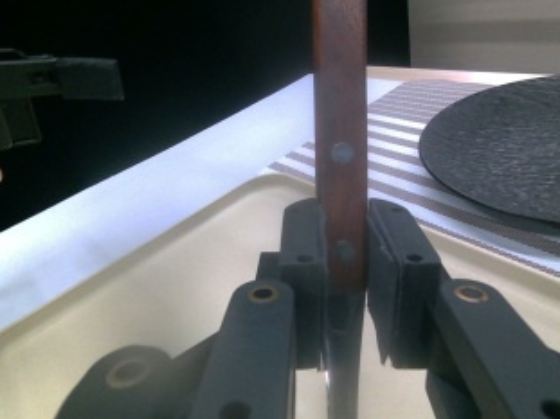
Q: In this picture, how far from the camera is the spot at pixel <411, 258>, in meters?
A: 0.07 m.
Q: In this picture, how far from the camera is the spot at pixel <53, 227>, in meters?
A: 0.42 m.
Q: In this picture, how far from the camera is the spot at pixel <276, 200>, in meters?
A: 0.33 m.
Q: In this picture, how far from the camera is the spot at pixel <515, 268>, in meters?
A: 0.19 m.
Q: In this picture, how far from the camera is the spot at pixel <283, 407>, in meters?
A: 0.05 m.
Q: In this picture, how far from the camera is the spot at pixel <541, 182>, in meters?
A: 0.24 m.
